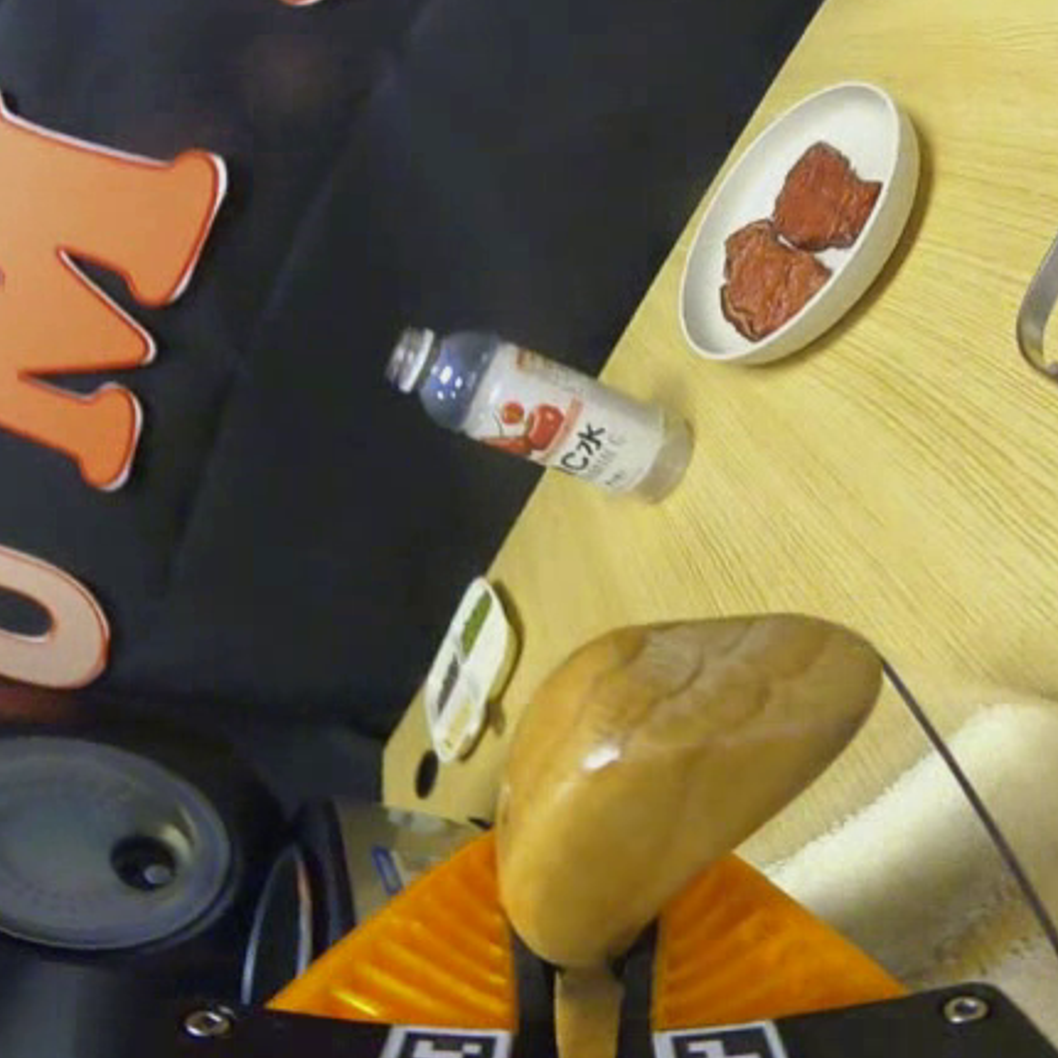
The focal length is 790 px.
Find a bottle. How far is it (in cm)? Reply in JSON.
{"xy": [530, 407], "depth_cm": 45.3}
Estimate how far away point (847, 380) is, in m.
0.386
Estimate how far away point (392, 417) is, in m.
0.727
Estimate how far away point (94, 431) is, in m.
0.673
